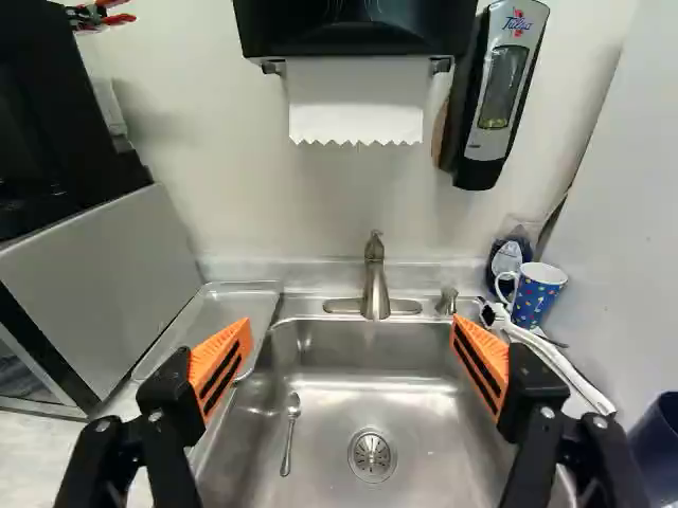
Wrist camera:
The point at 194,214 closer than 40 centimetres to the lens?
No
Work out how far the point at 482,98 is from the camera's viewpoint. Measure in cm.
Around 43.4 centimetres
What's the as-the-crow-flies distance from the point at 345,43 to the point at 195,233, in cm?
Around 59.6 centimetres
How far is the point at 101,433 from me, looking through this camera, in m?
Around 0.095 metres
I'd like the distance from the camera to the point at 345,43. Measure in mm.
Around 310 millimetres
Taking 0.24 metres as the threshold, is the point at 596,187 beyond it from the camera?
Yes
